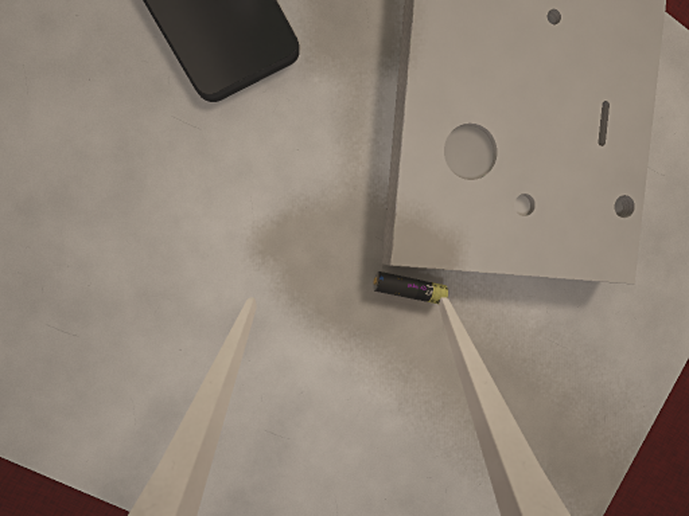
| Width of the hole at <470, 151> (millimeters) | 36 millimeters |
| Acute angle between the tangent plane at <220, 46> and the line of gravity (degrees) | 90° |
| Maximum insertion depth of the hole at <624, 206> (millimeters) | 8 millimeters |
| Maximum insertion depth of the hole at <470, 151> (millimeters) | 4 millimeters |
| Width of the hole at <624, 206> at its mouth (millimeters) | 16 millimeters |
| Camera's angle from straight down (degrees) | 7° |
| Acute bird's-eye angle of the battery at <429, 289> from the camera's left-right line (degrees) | 12° |
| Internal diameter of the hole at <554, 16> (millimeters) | 10 millimeters |
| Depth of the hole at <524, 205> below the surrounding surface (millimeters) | 5 millimeters |
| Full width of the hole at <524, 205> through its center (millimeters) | 15 millimeters |
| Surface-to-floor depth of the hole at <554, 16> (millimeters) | 5 millimeters |
